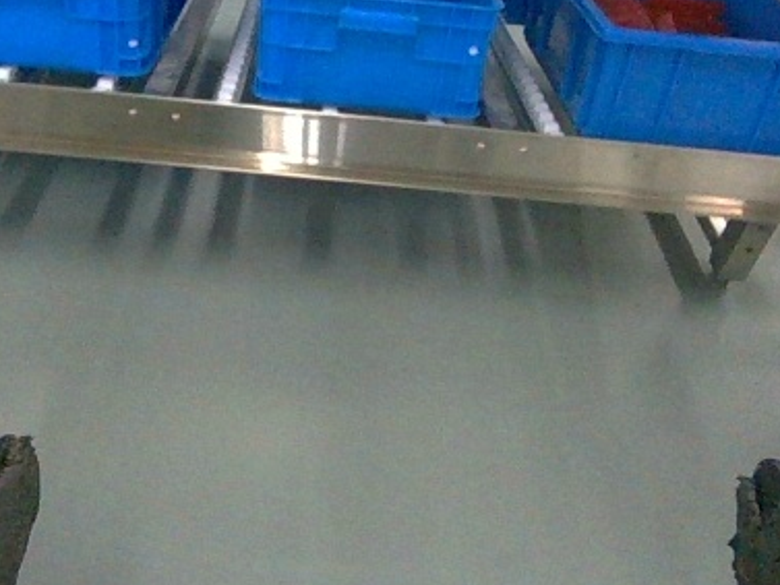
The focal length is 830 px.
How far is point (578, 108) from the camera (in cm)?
115.0
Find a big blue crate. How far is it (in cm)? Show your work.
Position in the image: (375, 15)
Edges: (262, 8), (493, 29)
Size in the image = √((493 − 262)² + (29 − 8)²) = 232 px
Real size ≈ 31.0 cm
Distance from the camera = focal length × real size / size in the image = 830 × 31.0 / 232 = 110.9 cm
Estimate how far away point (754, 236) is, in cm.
141.7
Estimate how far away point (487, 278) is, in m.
1.44
